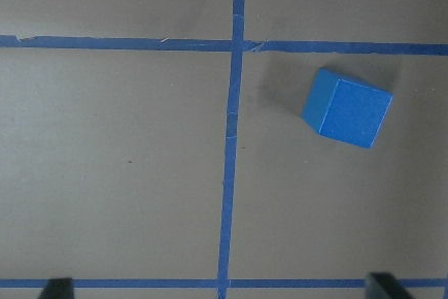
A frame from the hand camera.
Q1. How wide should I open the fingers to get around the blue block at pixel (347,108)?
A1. Somewhere near 65 millimetres.

